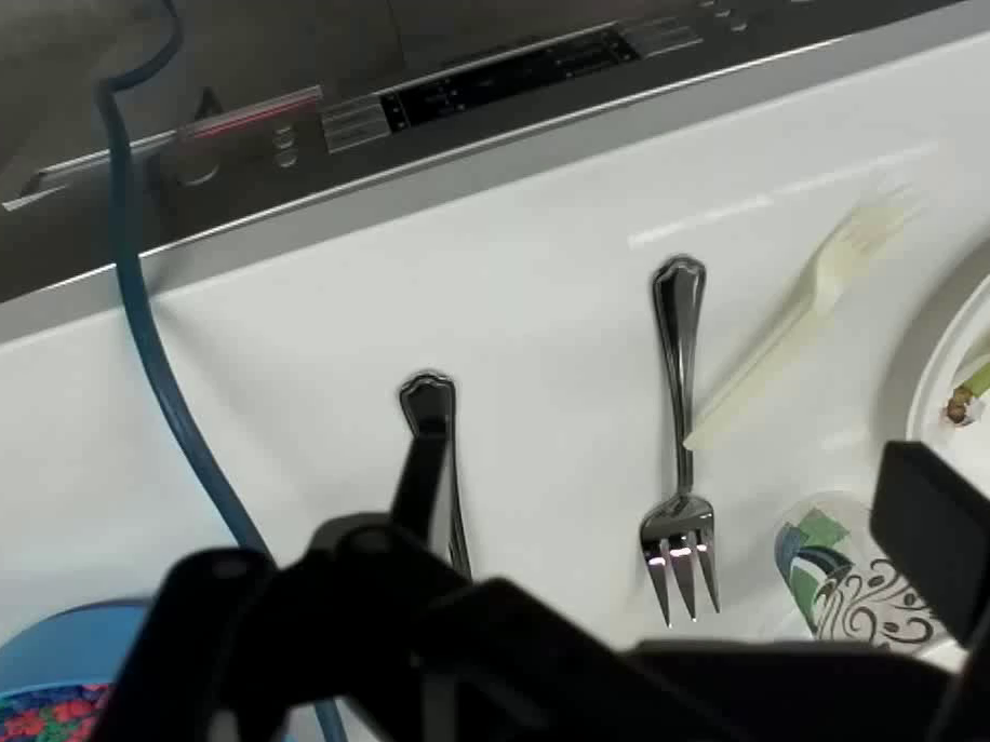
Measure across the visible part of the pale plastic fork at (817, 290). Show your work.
True span ~ 15.2 cm
Endpoints: (688, 447), (902, 187)
Span in pixels = sqrt((902 - 688)**2 + (447 - 187)**2) = 337 px
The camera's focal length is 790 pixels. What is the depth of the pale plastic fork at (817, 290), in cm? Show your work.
Depth = focal length * true span / span in pixels = 790 * 15.2 / 337 = 35.6 cm
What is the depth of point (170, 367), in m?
0.29
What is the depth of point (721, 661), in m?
0.09
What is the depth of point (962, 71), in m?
0.33
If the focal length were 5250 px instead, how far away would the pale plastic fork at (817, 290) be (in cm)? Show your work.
Depth = focal length * true span / span in pixels = 5250 * 15.2 / 337 = 236.8 cm
